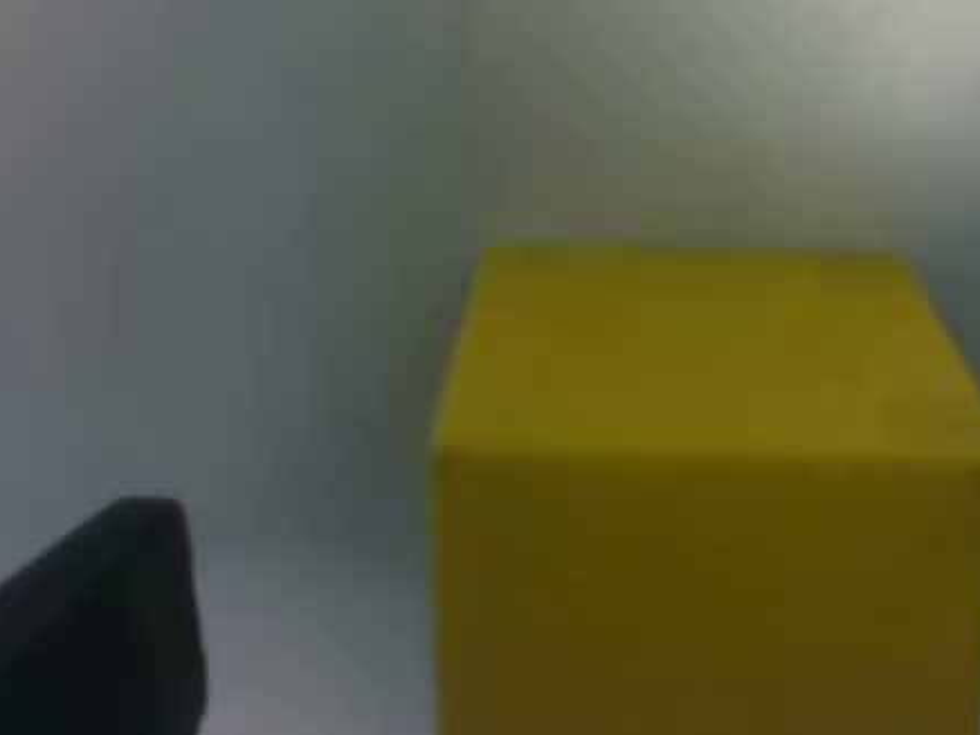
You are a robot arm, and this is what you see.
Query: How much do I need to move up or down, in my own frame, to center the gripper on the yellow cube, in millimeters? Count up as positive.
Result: 21
